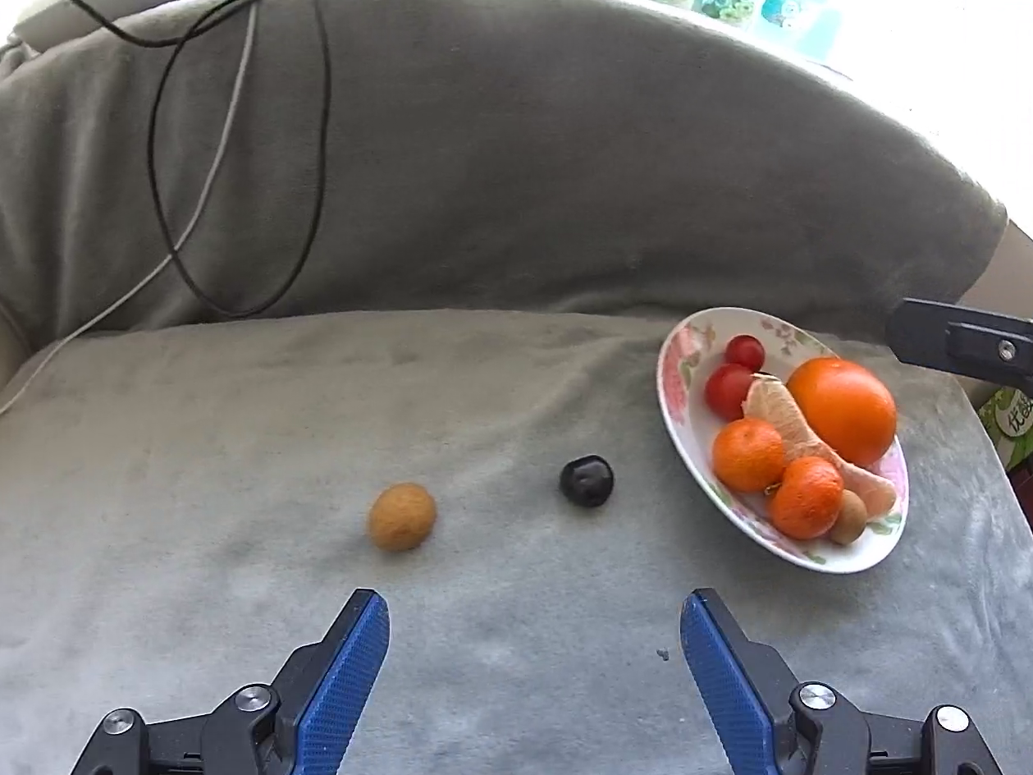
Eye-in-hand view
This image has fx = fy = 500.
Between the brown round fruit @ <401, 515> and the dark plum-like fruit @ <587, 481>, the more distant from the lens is the dark plum-like fruit.
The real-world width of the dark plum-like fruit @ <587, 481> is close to 0.026 m.
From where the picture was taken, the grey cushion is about 0.221 m away.
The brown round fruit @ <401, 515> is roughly 0.031 m across.
